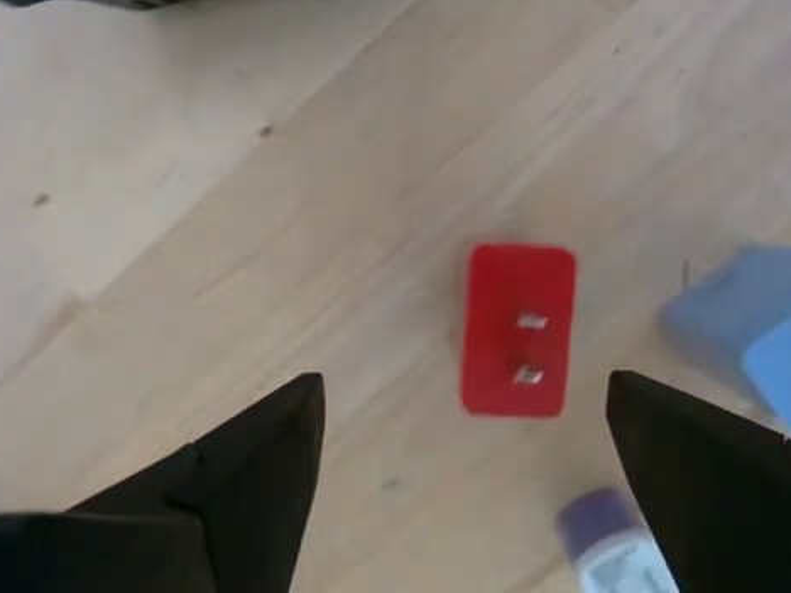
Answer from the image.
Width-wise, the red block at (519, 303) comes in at 1 inch.
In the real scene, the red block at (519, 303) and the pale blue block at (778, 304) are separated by 3 inches, point to point.
